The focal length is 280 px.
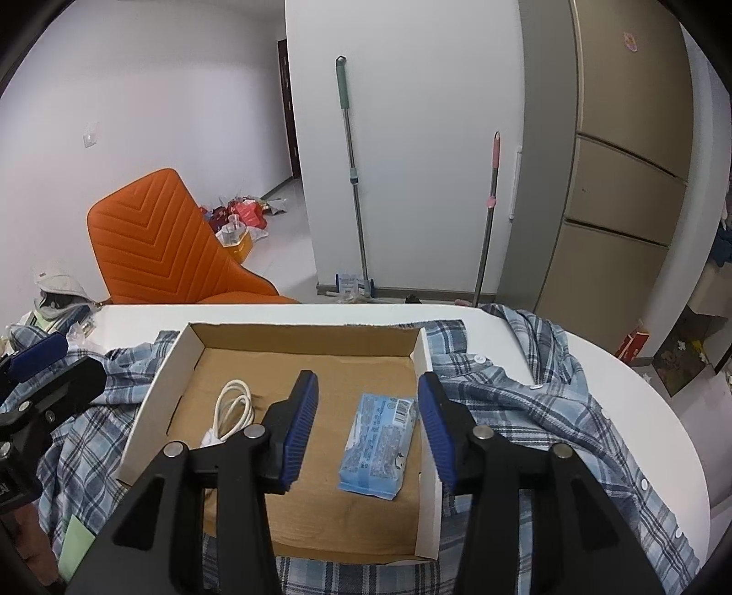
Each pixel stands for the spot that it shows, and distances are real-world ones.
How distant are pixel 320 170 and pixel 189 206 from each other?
23.93 inches

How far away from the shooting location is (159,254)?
0.687 meters

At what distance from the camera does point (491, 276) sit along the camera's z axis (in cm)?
132.1

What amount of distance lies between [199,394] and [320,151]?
1123 mm

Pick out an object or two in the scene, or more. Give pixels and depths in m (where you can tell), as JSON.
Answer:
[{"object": "cardboard box", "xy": [423, 362], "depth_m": 0.215}, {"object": "plaid shirt", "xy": [526, 412], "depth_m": 0.174}, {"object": "white bench", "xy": [641, 394]}, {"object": "blue packet", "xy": [378, 451], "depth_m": 0.173}]

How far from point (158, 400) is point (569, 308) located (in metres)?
1.063

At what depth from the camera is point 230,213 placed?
6.748 feet

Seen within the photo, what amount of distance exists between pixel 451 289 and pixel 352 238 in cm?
56.9

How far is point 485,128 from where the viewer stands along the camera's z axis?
0.886 meters

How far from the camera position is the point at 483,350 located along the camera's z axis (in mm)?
276

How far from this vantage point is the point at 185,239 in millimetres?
739

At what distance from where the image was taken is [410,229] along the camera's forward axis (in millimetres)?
1245

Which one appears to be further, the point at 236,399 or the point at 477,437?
the point at 236,399

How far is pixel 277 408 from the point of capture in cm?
9.0

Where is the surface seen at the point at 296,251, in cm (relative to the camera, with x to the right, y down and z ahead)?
(-50.8, -40.4, 203.3)

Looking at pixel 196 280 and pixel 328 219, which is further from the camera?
pixel 328 219

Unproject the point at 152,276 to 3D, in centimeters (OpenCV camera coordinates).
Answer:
(-65.0, -9.0, 67.8)

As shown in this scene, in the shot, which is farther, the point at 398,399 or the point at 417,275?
the point at 417,275
